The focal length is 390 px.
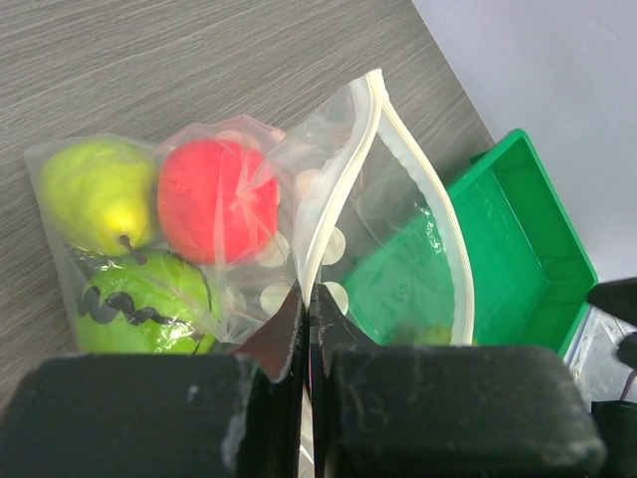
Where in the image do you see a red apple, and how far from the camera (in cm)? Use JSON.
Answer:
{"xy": [217, 199], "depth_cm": 23.1}

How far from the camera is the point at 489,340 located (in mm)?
479

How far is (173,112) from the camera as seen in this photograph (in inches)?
12.65

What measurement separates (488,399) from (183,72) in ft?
1.194

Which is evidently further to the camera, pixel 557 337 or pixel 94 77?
pixel 557 337

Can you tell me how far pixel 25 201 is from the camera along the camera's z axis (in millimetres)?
256

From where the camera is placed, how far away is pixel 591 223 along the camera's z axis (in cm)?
60.7

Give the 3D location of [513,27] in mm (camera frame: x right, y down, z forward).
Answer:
(258, -285, 515)

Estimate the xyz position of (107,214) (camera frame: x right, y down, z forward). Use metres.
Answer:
(-0.121, -0.015, 0.223)

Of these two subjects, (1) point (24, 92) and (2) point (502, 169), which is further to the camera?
(2) point (502, 169)

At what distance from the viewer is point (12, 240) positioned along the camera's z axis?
0.249m

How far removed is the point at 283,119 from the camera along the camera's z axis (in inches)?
14.92

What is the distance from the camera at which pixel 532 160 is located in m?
0.508

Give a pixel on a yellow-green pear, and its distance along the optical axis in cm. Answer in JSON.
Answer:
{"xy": [95, 194], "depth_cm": 22.4}

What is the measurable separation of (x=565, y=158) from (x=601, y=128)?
0.200 feet

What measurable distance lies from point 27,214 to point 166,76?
153mm

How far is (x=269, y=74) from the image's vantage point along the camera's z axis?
0.380 meters

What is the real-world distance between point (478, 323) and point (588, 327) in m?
0.271

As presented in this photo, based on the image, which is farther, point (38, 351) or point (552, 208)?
point (552, 208)
